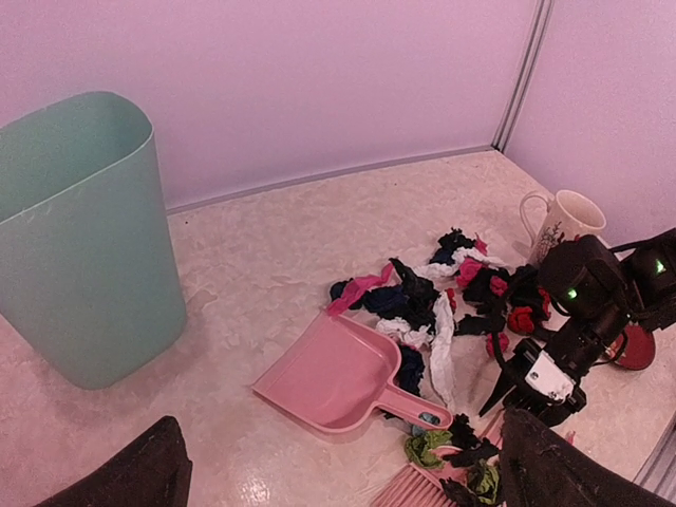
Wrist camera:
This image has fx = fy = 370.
distance camera to the pink dustpan @ (x=339, y=370)	419 mm
distance camera to the white mug @ (x=565, y=222)	476 mm
distance camera to the surface at (x=316, y=417)	375 mm
distance camera to the surface at (x=39, y=388)	335 mm
distance camera to the surface at (x=281, y=138)	629 mm
distance camera to the surface at (x=529, y=208)	710 mm
depth offset the surface at (x=345, y=389) relative to the surface at (x=49, y=257)	187 mm
sensor-to-surface at (x=465, y=27) distance	631 mm
